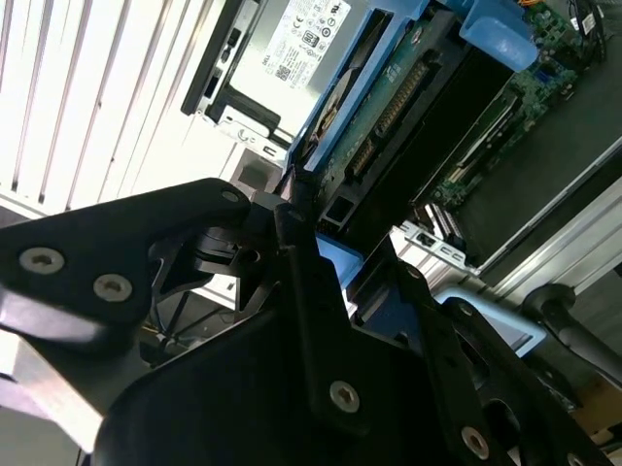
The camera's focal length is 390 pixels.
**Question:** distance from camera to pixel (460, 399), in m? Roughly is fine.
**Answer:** Maybe 0.08 m.

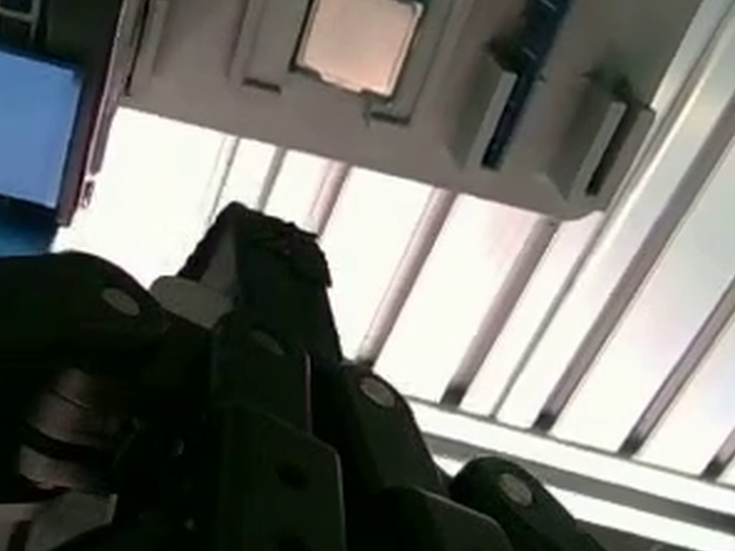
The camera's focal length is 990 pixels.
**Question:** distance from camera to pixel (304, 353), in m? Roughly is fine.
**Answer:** Maybe 0.13 m.

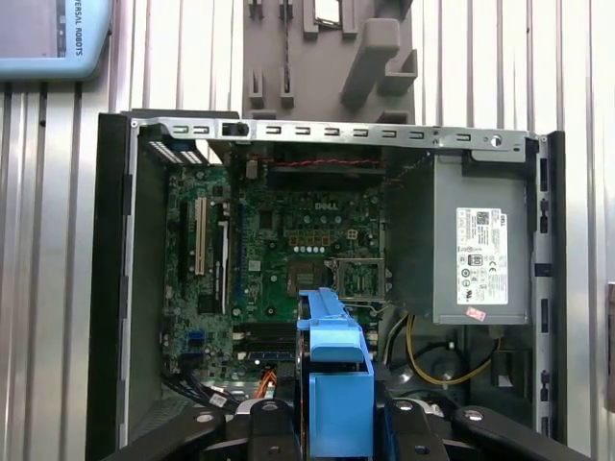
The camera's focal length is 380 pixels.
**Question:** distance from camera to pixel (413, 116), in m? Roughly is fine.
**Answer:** Maybe 0.46 m.

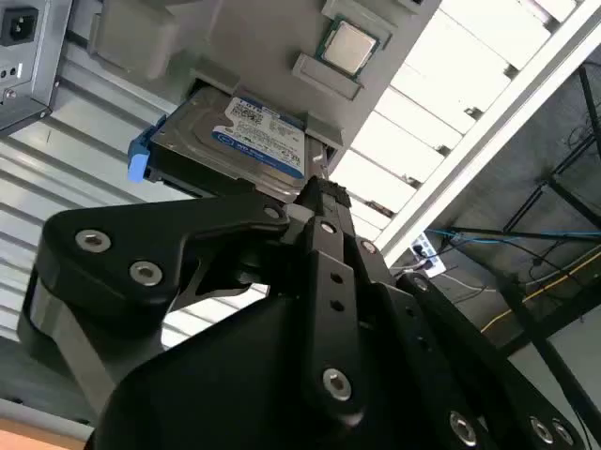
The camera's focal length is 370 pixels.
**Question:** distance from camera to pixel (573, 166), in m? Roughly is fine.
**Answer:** Maybe 1.20 m.

